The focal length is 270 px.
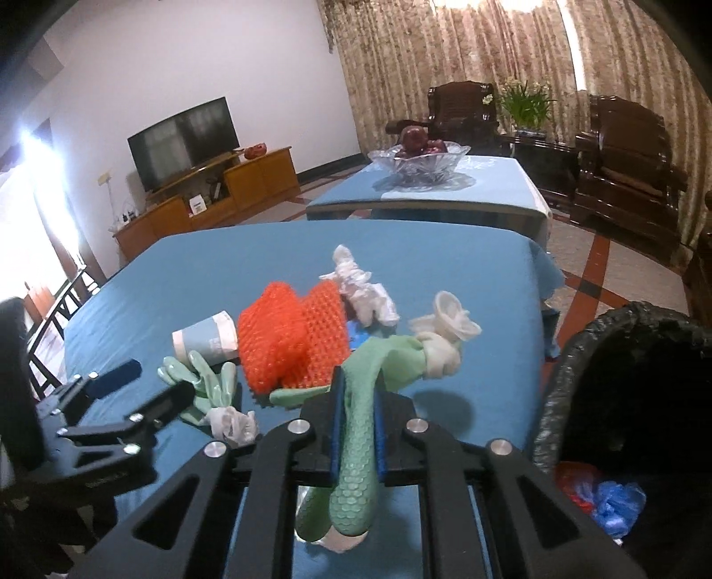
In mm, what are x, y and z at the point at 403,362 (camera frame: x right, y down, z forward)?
(25, 31, 138)

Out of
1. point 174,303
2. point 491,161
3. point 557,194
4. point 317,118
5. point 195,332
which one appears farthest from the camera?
point 317,118

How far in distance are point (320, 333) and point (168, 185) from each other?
111.13 inches

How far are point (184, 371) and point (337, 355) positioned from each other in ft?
0.514

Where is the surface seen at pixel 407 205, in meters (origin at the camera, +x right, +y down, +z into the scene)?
(0.111, -0.212, 0.559)

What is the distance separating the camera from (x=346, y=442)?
0.291 ft

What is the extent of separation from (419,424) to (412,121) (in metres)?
2.777

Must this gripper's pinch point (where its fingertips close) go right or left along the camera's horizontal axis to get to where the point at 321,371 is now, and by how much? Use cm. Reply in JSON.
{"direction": "left", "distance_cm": 2.9}

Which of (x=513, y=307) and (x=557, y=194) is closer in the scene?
(x=513, y=307)

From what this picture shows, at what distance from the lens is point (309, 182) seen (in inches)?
132.32

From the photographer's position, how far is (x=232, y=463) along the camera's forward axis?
0.065 meters

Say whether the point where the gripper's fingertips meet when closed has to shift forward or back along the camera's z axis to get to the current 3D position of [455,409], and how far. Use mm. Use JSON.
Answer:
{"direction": "forward", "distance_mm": 59}

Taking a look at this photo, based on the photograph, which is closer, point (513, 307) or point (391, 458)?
point (391, 458)

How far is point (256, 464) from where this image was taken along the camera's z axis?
60 mm

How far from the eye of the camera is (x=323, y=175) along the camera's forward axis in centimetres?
346.5

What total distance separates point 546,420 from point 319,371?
176 mm

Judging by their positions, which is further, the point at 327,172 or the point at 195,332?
the point at 327,172

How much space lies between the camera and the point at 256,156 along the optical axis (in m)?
2.542

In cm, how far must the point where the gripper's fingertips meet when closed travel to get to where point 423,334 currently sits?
5.2

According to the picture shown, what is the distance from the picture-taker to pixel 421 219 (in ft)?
1.842

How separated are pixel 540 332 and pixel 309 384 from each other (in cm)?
22.6

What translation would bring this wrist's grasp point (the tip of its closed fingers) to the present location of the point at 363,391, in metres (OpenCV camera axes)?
(0.002, 0.000, -0.020)

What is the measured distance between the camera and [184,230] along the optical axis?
7.499ft

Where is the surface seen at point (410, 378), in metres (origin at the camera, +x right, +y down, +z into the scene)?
(0.029, 0.041, 0.141)

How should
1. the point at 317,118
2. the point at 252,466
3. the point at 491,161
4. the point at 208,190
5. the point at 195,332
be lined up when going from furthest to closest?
the point at 317,118
the point at 208,190
the point at 491,161
the point at 195,332
the point at 252,466

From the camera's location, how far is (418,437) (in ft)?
0.238

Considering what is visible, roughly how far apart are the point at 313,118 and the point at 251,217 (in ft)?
5.487
